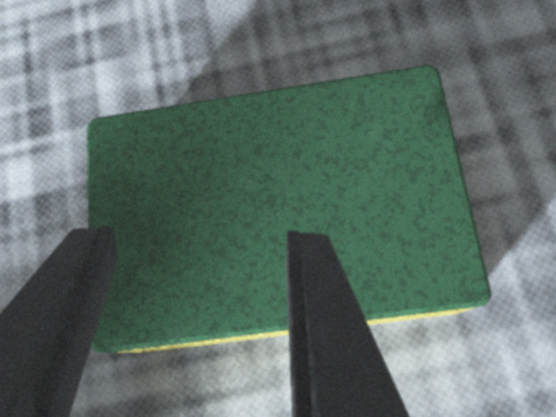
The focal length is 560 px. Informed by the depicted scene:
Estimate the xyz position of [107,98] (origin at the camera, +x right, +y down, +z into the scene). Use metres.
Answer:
(-0.055, -0.036, 0.177)

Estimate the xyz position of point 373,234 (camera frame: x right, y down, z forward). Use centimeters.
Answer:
(2.1, 0.6, 12.6)

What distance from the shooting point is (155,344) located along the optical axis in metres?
0.13

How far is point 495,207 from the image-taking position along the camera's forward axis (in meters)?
0.16

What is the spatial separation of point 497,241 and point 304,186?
6.0 cm

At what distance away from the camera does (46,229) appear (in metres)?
0.17

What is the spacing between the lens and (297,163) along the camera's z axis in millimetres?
132

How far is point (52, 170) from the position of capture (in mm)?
173

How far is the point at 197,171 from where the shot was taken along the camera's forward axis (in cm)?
13.5

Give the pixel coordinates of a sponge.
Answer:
(269, 178)

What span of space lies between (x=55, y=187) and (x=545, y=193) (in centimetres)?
14.4

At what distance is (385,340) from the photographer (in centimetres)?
15.1

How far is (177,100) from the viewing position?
175 millimetres
